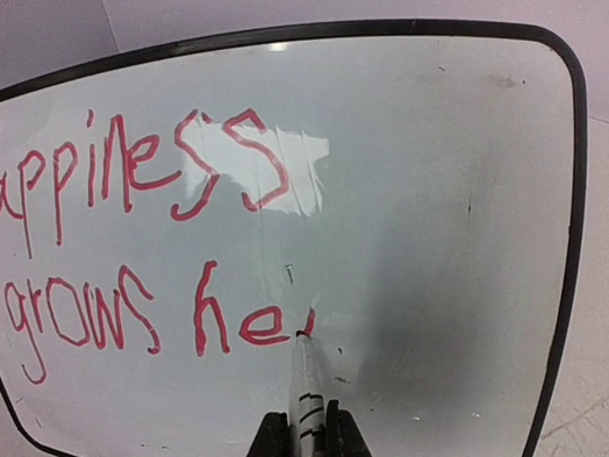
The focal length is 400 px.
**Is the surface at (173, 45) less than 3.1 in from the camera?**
no

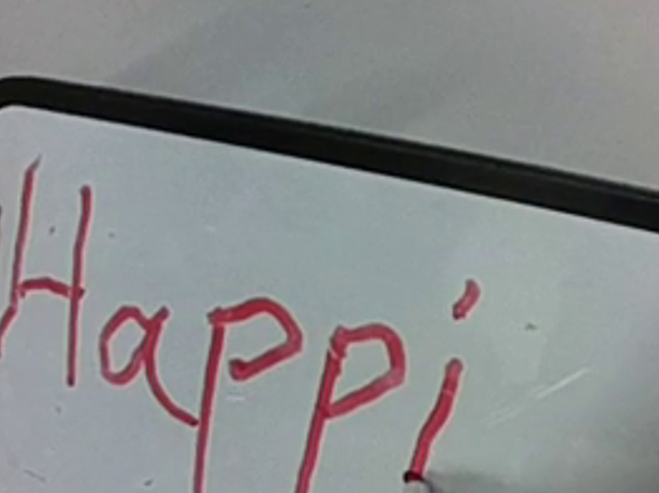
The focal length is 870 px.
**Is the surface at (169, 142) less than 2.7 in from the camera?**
no

